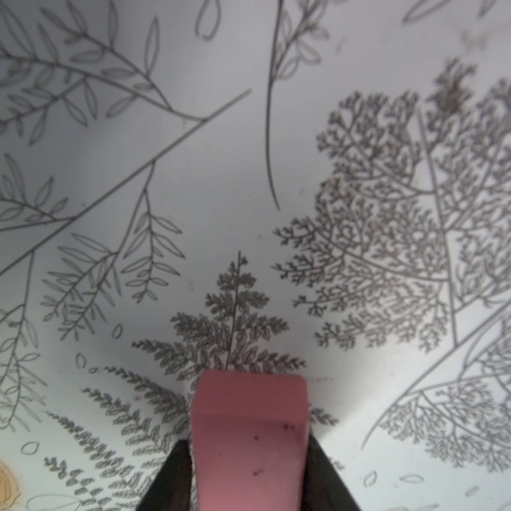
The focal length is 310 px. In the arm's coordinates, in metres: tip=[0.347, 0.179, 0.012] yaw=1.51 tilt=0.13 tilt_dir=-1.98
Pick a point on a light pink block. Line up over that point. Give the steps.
Light pink block: pixel (249, 416)
Where the gripper would land: (245, 455)
Gap right in the image: about 0.002 m
Gap up in the image: about 0.023 m
Image right, in the arm's axes = (cos(yaw), sin(yaw)) = (cos(1.51), sin(1.51)) = (0.061, 0.998)
Image up, in the arm's axes = (-sin(yaw), cos(yaw)) = (-0.998, 0.061)
Move = gap right * image right + gap up * image up = 0.002 * (0.061, 0.998) + 0.023 * (-0.998, 0.061) = (-0.023, 0.003) m
Target = tip + move = (0.347, 0.179) + (-0.023, 0.003) = (0.324, 0.182) m
Length of the move = sqrt((-0.023)^2 + 0.003^2) = 0.023 m
Already lined up (within 0.02 m)? 0.023 >= 0.02, so no
